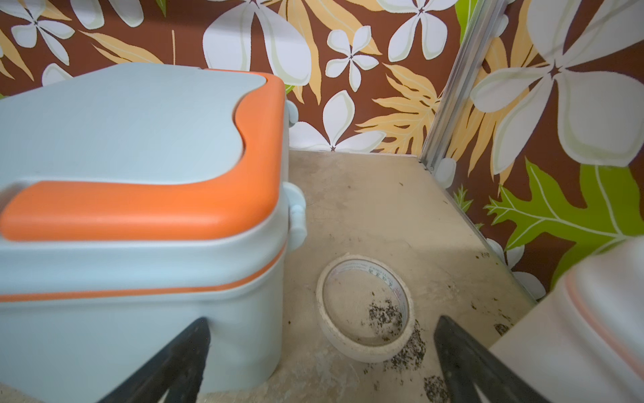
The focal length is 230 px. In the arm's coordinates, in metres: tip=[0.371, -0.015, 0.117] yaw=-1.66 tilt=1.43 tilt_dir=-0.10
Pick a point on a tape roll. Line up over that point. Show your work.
Tape roll: pixel (366, 309)
Going straight down, the gripper lands: below the image
Offset right in the image ≈ 0.052 m
Offset up in the image ≈ 0.072 m
Image right, in the arm's axes = (cos(yaw), sin(yaw)) = (cos(-1.66), sin(-1.66)) = (-0.089, -0.996)
Image up, in the arm's axes = (-sin(yaw), cos(yaw)) = (0.996, -0.089)
Move = offset right × image right + offset up × image up = 0.052 × (-0.089, -0.996) + 0.072 × (0.996, -0.089) = (0.067, -0.058) m
Goal = tip + move = (0.371, -0.015) + (0.067, -0.058) = (0.438, -0.073) m
Length of the move = √(0.067² + (-0.058)²) = 0.089 m
Lined up to begin with (within 0.02 m)? 0.089 ≥ 0.02, so no
